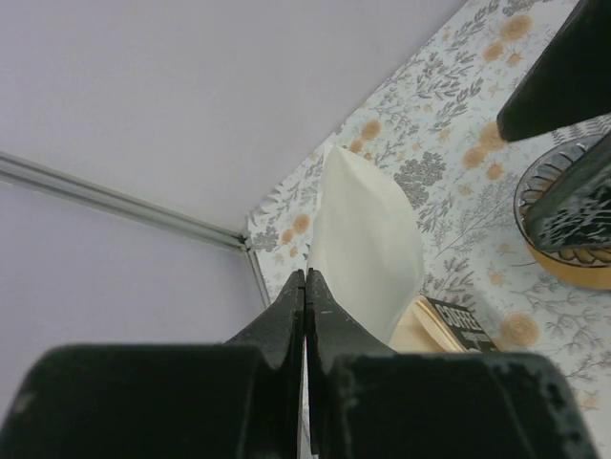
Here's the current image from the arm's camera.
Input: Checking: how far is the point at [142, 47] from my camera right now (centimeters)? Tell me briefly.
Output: 50.9 centimetres from the camera.
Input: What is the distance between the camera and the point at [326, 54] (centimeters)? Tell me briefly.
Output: 61.4 centimetres, roughly.
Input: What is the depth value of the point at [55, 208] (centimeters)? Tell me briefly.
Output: 58.0 centimetres or so.
